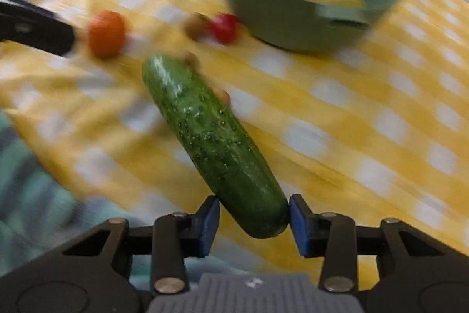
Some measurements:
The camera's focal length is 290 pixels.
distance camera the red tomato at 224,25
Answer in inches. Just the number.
9.9
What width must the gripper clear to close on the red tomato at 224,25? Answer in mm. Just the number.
26
